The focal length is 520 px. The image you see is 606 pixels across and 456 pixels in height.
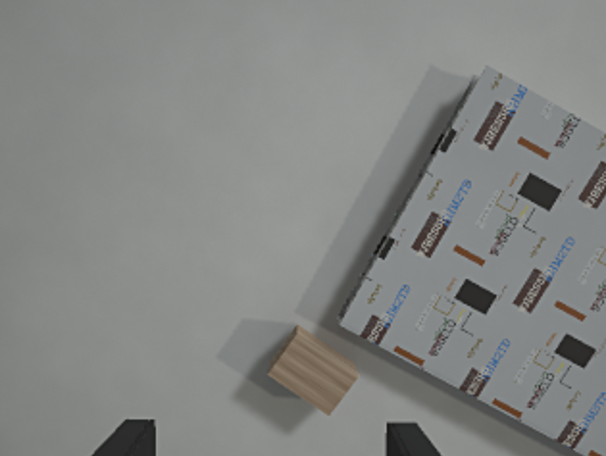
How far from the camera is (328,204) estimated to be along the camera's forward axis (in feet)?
0.968

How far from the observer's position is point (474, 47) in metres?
0.293

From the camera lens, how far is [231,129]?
11.54 inches

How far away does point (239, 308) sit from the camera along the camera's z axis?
297 millimetres

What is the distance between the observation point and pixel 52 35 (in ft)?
0.953

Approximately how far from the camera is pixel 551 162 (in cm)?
27.6

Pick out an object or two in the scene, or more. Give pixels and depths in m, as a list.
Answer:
- block [312,370]: 0.274 m
- book [587,289]: 0.279 m

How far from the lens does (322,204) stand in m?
0.295

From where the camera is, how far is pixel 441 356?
279 mm
